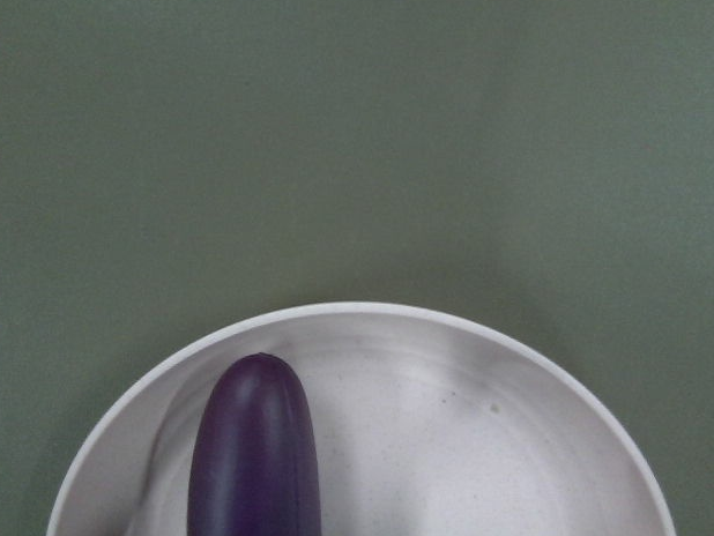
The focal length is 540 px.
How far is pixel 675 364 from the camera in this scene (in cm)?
18.4

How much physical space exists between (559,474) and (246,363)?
11.1 centimetres

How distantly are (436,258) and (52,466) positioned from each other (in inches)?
6.20

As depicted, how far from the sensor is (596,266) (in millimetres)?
182

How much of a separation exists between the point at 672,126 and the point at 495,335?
95 mm

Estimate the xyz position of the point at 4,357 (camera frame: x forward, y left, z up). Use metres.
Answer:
(0.190, 0.126, -0.032)

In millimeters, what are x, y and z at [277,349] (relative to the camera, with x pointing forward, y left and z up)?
(170, 25, -26)

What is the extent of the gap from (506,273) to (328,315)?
0.066 meters

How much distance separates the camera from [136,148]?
0.183 metres

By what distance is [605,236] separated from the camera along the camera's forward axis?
0.181 m

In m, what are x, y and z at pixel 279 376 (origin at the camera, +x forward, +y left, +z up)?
(0.157, 0.023, -0.032)

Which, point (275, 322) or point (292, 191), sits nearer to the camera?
point (275, 322)

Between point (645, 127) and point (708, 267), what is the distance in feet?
0.170

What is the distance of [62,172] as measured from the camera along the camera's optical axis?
184 millimetres

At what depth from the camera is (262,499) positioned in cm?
14.8

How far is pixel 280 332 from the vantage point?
0.162 m

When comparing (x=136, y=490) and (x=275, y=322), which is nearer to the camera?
(x=275, y=322)

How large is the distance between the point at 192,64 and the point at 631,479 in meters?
0.193

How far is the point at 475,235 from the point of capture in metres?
0.182

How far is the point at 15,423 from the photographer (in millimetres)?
192
